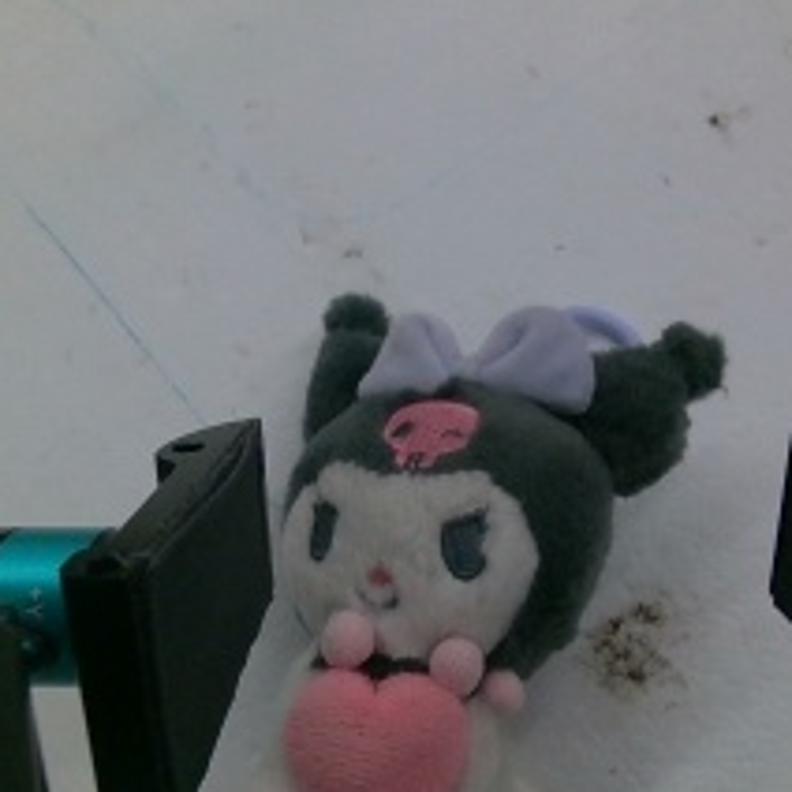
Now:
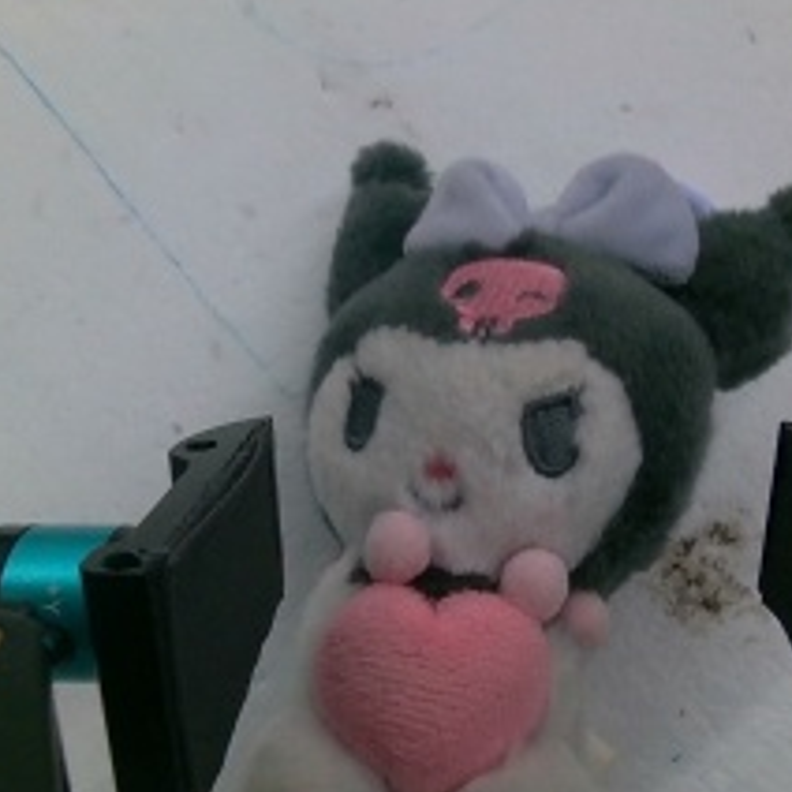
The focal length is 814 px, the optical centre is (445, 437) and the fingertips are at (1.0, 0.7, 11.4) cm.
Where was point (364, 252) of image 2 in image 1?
[330, 391]
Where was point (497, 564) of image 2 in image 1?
[426, 651]
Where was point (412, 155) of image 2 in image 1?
[373, 305]
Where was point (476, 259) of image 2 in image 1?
[412, 402]
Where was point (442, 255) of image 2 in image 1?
[385, 400]
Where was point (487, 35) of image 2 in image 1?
[441, 191]
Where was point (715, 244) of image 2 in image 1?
[611, 377]
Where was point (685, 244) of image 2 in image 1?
[582, 381]
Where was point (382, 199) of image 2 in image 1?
[346, 345]
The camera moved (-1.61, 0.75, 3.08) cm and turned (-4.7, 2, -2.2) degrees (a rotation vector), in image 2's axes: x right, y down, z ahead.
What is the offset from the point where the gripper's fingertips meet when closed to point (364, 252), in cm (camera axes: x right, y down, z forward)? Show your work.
In image 1: (330, 391)
Lens distortion: small
With the camera's turn undone = (330, 391) rotated by (4.7, -2, 2.2) degrees = (303, 318)
Shift in y = 318 - 252 = 66 px
Pixels from centre = 318 - 437 = -119 px
Depth = (focal length * move down - pixels from centre * move ahead) / shift = (814 * 0.75 - (-119) * 3.08) / 66 = (610.5 - (-366.52)) / 66 = 977.02 / 66 = 14.8 cm
Right of the camera = (x - centre x) * depth / focal length = (364 - 445) * 14.8 / 814 = -1.5 cm
Down from the camera = (y - centre y) * depth / focal length = (252 - 437) * 14.8 / 814 = -3.4 cm
Offset = (right, down, depth) - fingertips = (-1.5, -3.4, 14.8) - (1.0, 0.7, 11.4) = (-2.5, -4.1, 3.4) cm
Between the fingers? no
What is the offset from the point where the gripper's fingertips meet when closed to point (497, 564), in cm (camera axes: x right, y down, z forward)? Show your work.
In image 1: (426, 651)
Lens distortion: small
With the camera's turn undone = (426, 651) rotated by (4.7, -2, 2.2) degrees = (391, 580)
Shift in x = 391 - 497 = -106 px
Pixels from centre = 391 - 445 = -54 px
Depth = (focal length * move right - pixels from centre * move ahead) / shift = (814 * (-1.61) - (-54) * 3.08) / (-106) = (-1310.54 - (-166.32)) / (-106) = -1144.22 / (-106) = 10.8 cm
Right of the camera = (x - centre x) * depth / focal length = (497 - 445) * 10.8 / 814 = 0.7 cm
Down from the camera = (y - centre y) * depth / focal length = (564 - 437) * 10.8 / 814 = 1.7 cm
Offset = (right, down, depth) - fingertips = (0.7, 1.7, 10.8) - (1.0, 0.7, 11.4) = (-0.3, 1.0, -0.6) cm
Between the fingers? yes
